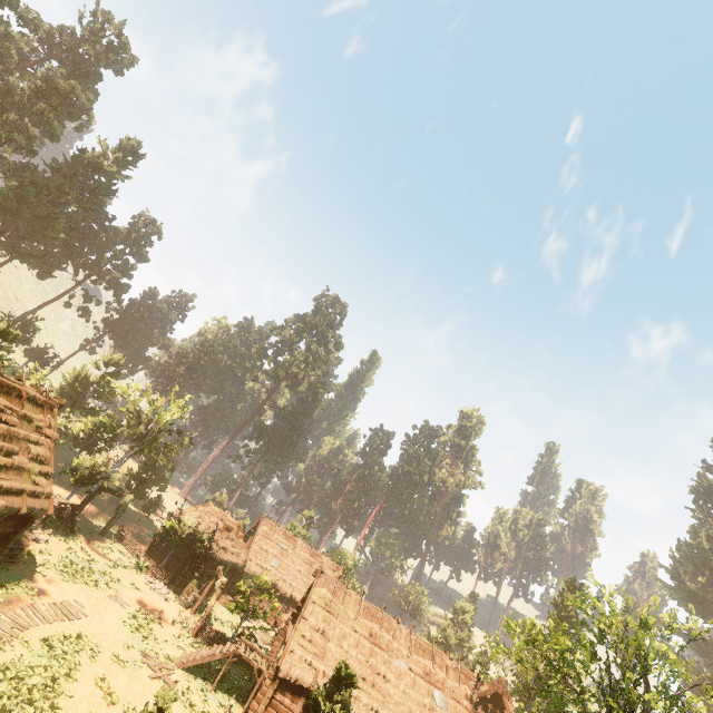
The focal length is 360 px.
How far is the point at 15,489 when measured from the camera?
17.1 metres

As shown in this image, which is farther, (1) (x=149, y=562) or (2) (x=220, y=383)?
(2) (x=220, y=383)

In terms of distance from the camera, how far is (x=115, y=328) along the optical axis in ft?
207

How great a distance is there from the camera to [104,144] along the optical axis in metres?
48.2

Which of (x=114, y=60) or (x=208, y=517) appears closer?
(x=208, y=517)

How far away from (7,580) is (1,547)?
1792mm

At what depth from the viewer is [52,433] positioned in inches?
805

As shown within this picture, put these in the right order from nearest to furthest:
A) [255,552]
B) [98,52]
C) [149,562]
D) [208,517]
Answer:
[149,562] → [208,517] → [255,552] → [98,52]

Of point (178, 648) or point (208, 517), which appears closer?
point (178, 648)

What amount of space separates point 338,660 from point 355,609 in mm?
3355

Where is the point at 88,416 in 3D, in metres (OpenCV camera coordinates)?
(-30.20, 6.72, 40.19)

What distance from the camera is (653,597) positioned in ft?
69.5

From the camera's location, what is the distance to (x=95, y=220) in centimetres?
5288

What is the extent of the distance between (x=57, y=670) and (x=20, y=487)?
8170mm

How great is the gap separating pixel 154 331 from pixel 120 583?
54667 mm

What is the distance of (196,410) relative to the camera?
78.0 meters

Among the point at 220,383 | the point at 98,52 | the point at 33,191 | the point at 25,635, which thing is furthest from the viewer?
the point at 220,383

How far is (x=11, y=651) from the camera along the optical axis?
14.4 m

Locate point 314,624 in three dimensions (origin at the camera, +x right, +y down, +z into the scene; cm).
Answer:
(-255, 1637, 2178)

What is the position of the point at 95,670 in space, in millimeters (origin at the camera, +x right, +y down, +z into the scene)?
(-11954, 14350, 16312)

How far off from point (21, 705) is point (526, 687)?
140 ft

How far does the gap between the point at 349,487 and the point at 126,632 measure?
61.3 metres

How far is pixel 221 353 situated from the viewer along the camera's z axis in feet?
257
